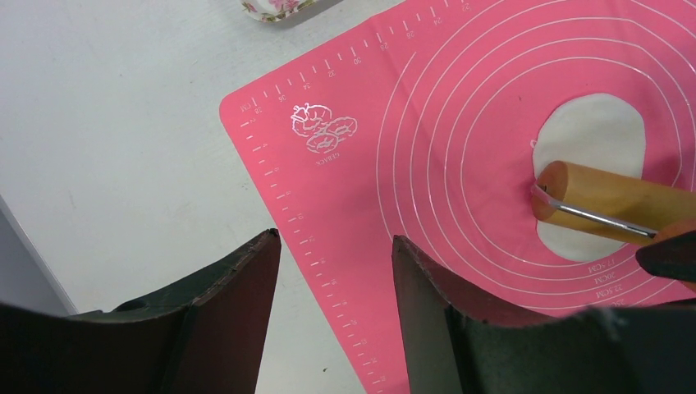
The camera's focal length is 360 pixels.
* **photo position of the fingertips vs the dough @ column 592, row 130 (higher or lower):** lower
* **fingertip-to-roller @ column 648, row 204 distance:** 182 millimetres
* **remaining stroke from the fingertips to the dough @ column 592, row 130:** 109 millimetres
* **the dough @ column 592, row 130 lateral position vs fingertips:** 172 millimetres right
